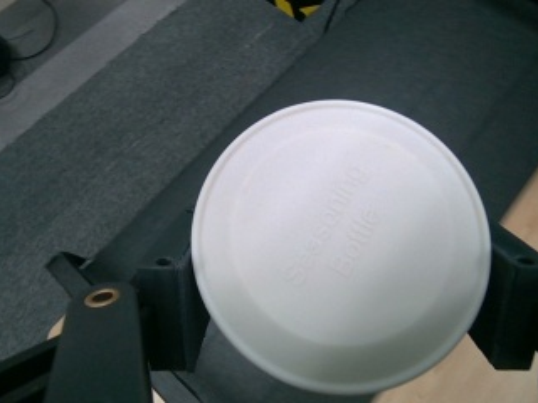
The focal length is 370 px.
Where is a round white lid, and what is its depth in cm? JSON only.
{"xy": [342, 247], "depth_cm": 8.3}
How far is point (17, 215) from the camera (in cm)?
134.9
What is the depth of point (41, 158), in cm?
142.6
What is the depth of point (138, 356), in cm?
5.8
